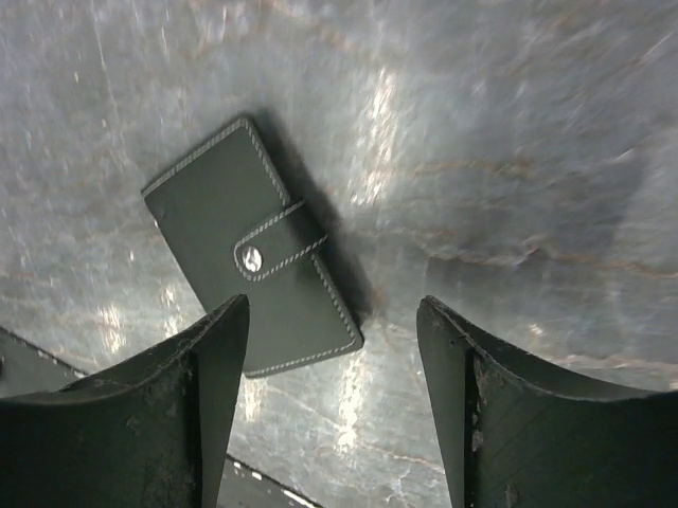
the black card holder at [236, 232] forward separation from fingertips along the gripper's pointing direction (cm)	3.9
